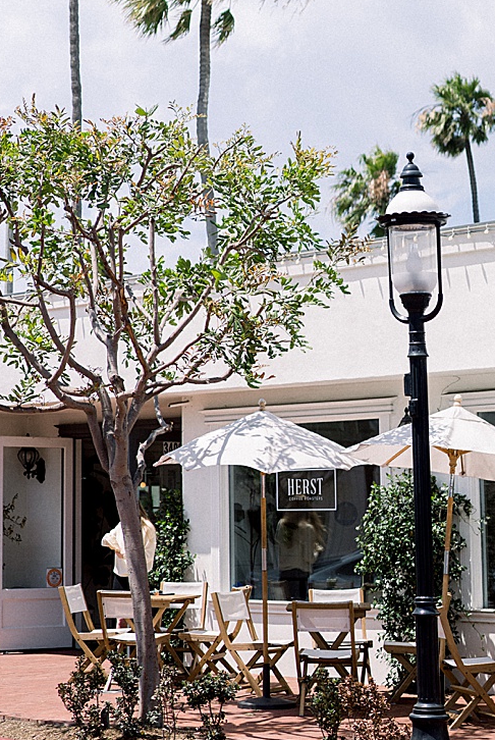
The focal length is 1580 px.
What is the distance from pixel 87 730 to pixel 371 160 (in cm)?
3343

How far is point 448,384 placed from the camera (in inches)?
623

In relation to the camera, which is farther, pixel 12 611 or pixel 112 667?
pixel 12 611

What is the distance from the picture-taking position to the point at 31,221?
1237cm

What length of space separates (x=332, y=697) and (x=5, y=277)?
13.4 ft

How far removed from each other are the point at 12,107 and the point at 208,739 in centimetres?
512

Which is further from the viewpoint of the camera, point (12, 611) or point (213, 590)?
point (12, 611)

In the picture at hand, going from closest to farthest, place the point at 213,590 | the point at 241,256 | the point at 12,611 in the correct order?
the point at 241,256
the point at 213,590
the point at 12,611

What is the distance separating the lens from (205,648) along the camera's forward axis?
15.4 meters

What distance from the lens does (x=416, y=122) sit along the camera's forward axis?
45.5m

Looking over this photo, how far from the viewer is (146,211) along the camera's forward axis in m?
12.4

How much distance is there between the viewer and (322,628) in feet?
47.3

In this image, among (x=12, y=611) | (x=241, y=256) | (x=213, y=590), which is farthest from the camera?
(x=12, y=611)

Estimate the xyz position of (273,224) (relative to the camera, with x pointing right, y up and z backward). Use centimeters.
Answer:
(21, 117, -1271)

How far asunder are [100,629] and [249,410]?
3221 mm

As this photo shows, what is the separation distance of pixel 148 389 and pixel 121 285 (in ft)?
2.83

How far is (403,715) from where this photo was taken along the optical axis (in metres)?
13.5

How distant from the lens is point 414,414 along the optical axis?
10.5m

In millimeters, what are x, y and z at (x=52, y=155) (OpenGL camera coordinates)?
(-1506, 1652, -12057)

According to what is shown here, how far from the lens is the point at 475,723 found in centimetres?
1347

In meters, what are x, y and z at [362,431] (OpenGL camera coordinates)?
(1.19, -0.63, -16.73)

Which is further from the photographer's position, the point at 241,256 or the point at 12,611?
the point at 12,611

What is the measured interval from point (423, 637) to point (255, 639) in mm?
5057
